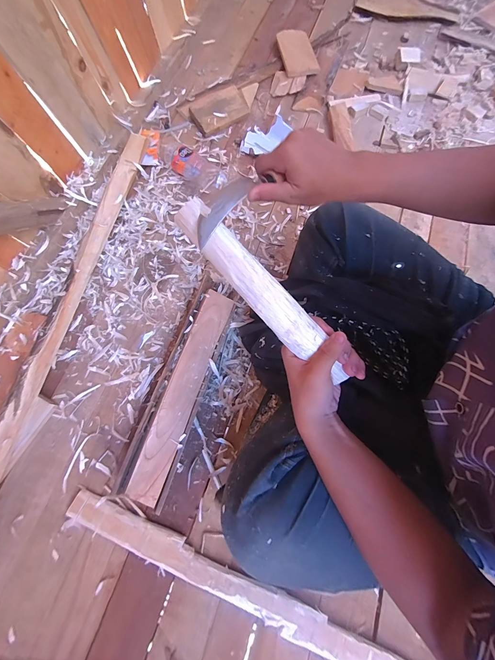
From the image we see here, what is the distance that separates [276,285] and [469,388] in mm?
239

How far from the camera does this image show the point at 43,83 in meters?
0.53

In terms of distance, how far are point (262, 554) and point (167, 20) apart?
1.29m

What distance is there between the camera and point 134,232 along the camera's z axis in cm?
67.5

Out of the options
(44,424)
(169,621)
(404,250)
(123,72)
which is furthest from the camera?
(123,72)

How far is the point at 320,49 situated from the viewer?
0.81m

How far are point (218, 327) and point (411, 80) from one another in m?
0.92

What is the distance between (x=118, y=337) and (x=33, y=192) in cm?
38.1

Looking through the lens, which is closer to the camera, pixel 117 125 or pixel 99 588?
pixel 99 588

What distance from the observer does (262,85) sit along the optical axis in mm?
794

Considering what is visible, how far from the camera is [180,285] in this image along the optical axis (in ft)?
2.12

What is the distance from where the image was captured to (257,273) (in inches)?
11.54

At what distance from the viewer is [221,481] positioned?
0.56 metres

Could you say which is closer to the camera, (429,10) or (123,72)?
(123,72)

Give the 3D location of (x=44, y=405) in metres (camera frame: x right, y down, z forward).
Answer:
(-0.387, 0.138, 0.560)

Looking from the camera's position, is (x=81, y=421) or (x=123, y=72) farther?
(x=123, y=72)

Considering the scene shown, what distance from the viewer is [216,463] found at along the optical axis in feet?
1.84

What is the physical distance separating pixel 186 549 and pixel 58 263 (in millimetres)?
634

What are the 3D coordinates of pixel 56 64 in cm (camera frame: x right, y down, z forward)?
(-40.2, -56.2, 53.7)

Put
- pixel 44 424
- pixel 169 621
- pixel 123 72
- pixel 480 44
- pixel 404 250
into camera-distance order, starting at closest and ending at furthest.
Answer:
1. pixel 404 250
2. pixel 169 621
3. pixel 44 424
4. pixel 123 72
5. pixel 480 44

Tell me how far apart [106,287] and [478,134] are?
106.4cm

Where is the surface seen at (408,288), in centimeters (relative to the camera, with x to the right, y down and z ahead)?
(24.3, -6.7, 43.1)

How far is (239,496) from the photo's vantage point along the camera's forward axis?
0.35m
